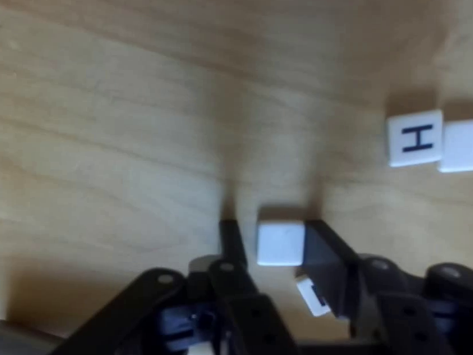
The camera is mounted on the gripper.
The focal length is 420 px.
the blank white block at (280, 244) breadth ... 18 mm
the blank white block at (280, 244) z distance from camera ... 168 mm
